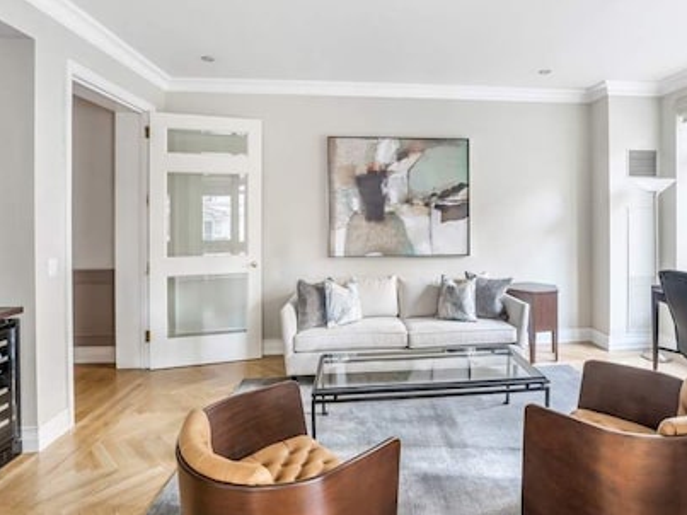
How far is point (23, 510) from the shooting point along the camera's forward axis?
7.86 ft

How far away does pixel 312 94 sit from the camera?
4.46m

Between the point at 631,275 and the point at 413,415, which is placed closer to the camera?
the point at 413,415

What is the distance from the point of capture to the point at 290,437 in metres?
2.11

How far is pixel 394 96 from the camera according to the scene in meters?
4.47

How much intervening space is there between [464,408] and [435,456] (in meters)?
0.67

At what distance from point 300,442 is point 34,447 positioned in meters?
1.86

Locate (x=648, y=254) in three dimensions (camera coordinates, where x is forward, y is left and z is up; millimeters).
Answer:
(4292, -3054, 26)

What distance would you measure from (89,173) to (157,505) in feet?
10.3

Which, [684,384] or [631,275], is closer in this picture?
[684,384]

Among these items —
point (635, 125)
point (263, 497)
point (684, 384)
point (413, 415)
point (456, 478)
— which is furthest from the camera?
point (635, 125)

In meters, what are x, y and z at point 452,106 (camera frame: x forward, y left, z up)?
(4.51, -1.13, 1.55)

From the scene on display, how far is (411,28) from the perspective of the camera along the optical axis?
10.1 ft

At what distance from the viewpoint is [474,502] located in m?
2.18

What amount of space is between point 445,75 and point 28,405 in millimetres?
3926

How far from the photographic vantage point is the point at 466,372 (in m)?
2.88

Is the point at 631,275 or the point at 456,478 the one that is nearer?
the point at 456,478

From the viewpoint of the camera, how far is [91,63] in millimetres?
3303

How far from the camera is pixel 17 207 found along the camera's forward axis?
9.20 ft

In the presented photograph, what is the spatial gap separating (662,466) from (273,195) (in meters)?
3.76

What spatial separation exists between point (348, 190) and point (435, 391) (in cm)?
241

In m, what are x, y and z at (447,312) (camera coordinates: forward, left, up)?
(4.00, -0.93, -0.48)

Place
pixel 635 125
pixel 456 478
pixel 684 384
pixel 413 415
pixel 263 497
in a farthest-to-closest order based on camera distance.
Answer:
pixel 635 125, pixel 413 415, pixel 456 478, pixel 684 384, pixel 263 497
